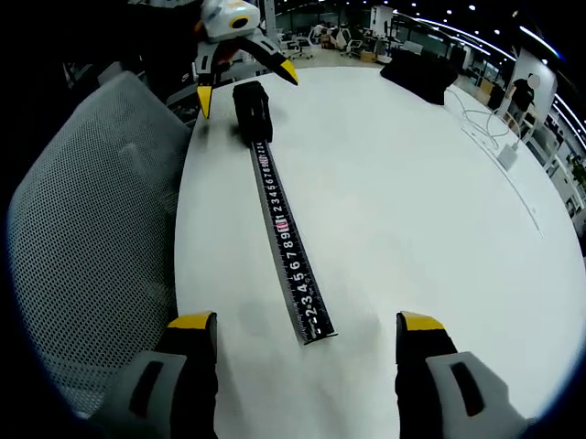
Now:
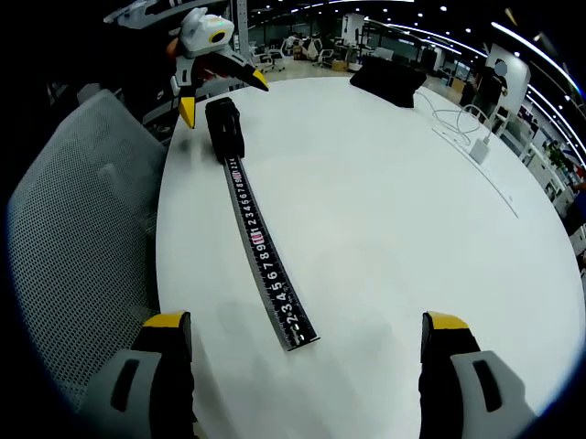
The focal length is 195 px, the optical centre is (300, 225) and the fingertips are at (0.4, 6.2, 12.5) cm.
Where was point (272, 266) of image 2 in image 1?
[295, 256]
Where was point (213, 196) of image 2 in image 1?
[238, 179]
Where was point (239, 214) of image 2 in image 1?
[264, 199]
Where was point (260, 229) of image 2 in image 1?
[285, 216]
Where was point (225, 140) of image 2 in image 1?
[253, 124]
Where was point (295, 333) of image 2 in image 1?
[313, 327]
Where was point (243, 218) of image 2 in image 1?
[268, 203]
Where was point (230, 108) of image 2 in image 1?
[259, 91]
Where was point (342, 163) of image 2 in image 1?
[371, 156]
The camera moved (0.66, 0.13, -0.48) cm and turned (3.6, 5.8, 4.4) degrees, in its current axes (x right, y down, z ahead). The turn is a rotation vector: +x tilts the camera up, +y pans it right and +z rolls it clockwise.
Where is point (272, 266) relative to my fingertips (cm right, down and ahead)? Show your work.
Same point in image 1: (295, 256)
Lens distortion: small
Corrected for the turn = (295, 256) rotated by (-3.6, -5.8, -4.4) degrees = (278, 270)
Disparity in x = 278 - 272 = 6 px, too small to triangulate
Depth by eye ≈ 16.5 cm
Right of the camera = (x - centre x) · depth / focal length = (272 - 300) · 16.5 / 195 = -2.4 cm
Down from the camera = (y - centre y) · depth / focal length = (266 - 225) · 16.5 / 195 = 3.5 cm
Offset = (right, down, depth) - fingertips = (-2.4, 3.5, 16.5) - (0.4, 6.2, 12.5) = (-2.8, -2.7, 4.0) cm
Would the fingertips close on that exact spot? no
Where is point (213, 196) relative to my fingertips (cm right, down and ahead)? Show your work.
Same point in image 1: (238, 179)
Lens distortion: small
Corrected for the turn = (238, 179) rotated by (-3.6, -5.8, -4.4) degrees = (213, 196)
Disparity in x = 213 - 213 = 0 px, too small to triangulate
Depth by eye ≈ 22.8 cm
Right of the camera ≈ -11.0 cm
Down from the camera ≈ -3.7 cm
Offset = (right, down, depth) - fingertips = (-11.0, -3.7, 22.8) - (0.4, 6.2, 12.5) = (-11.4, -9.9, 10.3) cm
Would the fingertips close on that exact spot? no
